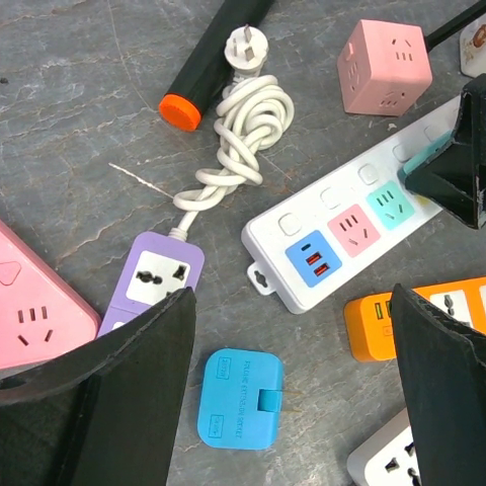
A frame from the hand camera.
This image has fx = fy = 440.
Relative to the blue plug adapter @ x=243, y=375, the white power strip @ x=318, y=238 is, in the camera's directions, 5.3 centimeters right, 9.6 centimeters up and 2.9 centimeters forward.
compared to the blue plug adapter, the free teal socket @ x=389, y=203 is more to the right in this shot.
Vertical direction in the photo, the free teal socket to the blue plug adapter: down.
